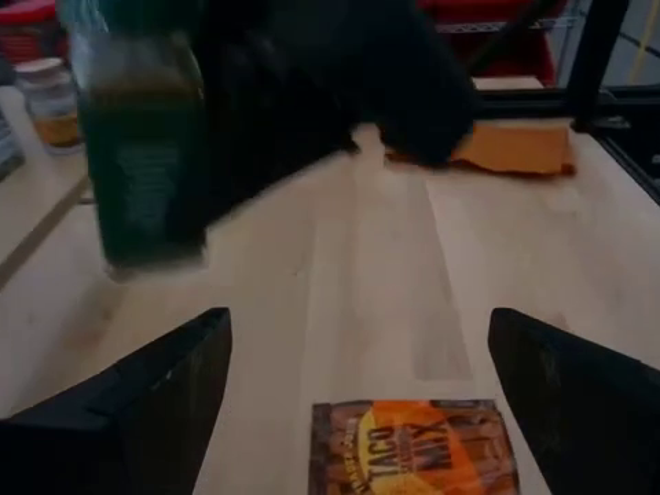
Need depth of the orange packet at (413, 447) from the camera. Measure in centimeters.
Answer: 27.6 cm
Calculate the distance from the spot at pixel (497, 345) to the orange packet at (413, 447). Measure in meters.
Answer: 0.199 m
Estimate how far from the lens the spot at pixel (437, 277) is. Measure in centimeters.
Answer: 41.9 cm
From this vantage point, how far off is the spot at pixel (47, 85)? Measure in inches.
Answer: 11.9 in
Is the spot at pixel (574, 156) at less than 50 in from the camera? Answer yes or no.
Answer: yes
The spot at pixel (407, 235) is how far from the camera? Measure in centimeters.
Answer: 46.8 cm
